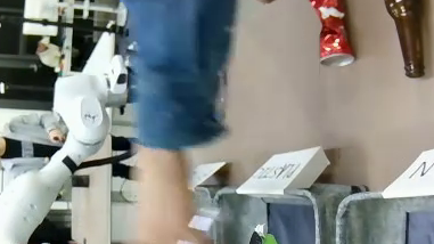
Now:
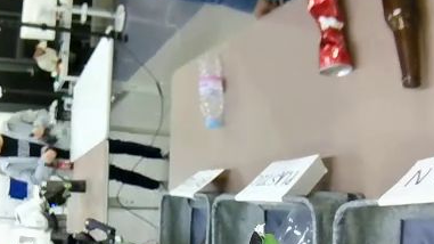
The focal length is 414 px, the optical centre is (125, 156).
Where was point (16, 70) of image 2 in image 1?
[19, 66]
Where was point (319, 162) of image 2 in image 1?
[321, 154]
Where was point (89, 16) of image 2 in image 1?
[91, 11]
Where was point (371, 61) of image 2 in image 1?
[373, 50]
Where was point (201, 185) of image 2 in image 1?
[202, 178]
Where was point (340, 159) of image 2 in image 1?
[342, 150]
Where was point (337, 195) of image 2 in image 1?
[340, 188]
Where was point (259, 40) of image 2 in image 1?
[259, 31]
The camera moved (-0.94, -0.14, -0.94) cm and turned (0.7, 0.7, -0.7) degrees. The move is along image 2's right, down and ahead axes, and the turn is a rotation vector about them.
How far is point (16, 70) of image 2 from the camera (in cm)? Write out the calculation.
In image 1: (19, 66)
Lens distortion: small
With the camera's turn undone = (19, 66) rotated by (-0.7, -0.7, 0.7) degrees = (15, 70)
Parallax in x = 15 - 16 = -1 px, too small to triangulate
Depth by eye ≈ 516.5 cm
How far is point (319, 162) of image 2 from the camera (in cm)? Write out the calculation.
In image 1: (321, 154)
Lens distortion: too large to triangulate
Depth by eye ≈ 57.3 cm
